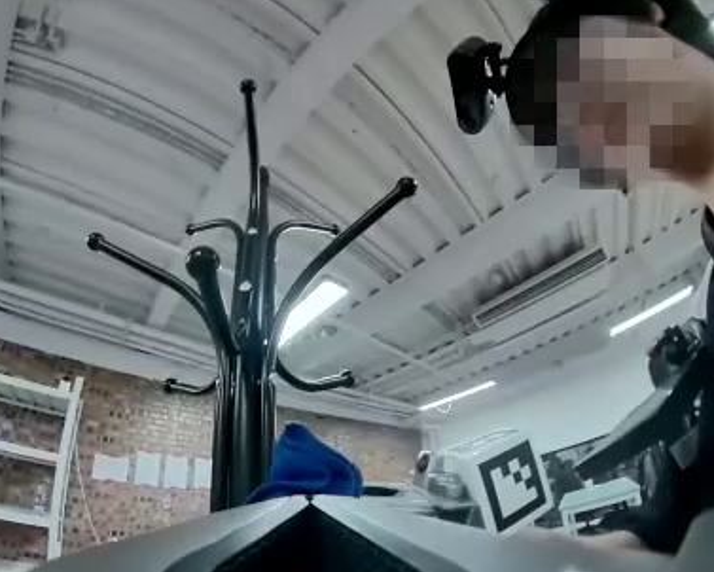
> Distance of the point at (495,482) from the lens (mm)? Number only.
172
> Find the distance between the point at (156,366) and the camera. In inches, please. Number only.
90
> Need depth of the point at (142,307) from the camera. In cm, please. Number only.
230
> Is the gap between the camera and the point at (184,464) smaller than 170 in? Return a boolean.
true
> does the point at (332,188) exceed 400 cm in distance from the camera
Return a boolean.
false
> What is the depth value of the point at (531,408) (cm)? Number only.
395
